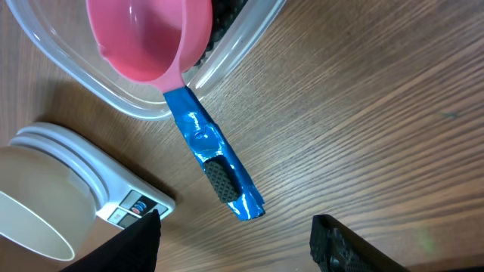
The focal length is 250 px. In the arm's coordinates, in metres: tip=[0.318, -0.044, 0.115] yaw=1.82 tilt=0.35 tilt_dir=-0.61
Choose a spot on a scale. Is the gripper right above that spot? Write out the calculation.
Scale: pixel (126, 197)
Where the gripper would land: (284, 84)
Gap right in the picture ≈ -0.193 m
Gap up in the picture ≈ -0.185 m
Picture right, in the arm's axes = (cos(yaw), sin(yaw)) = (cos(1.82), sin(1.82)) = (-0.247, 0.969)
Picture up, in the arm's axes = (-sin(yaw), cos(yaw)) = (-0.969, -0.247)
Move = gap right * picture right + gap up * picture up = -0.193 * (-0.247, 0.969) + (-0.185) * (-0.969, -0.247) = (0.227, -0.141) m
Goal = tip + move = (0.318, -0.044) + (0.227, -0.141) = (0.545, -0.185) m
Distance to move = sqrt(0.227^2 + (-0.141)^2) = 0.267 m
Lined up (within 0.02 m)? 0.267 >= 0.02, so no
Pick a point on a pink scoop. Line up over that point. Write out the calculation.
Pink scoop: pixel (152, 32)
Where the gripper would land: (284, 84)
Gap right in the picture ≈ -0.083 m
Gap up in the picture ≈ 0.044 m
Picture right, in the arm's axes = (cos(yaw), sin(yaw)) = (cos(1.82), sin(1.82)) = (-0.247, 0.969)
Picture up, in the arm's axes = (-sin(yaw), cos(yaw)) = (-0.969, -0.247)
Move = gap right * picture right + gap up * picture up = -0.083 * (-0.247, 0.969) + 0.044 * (-0.969, -0.247) = (-0.022, -0.091) m
Goal = tip + move = (0.318, -0.044) + (-0.022, -0.091) = (0.296, -0.135) m
Distance to move = sqrt((-0.022)^2 + (-0.091)^2) = 0.094 m
Lined up already (within 0.02 m)? 0.094 >= 0.02, so no
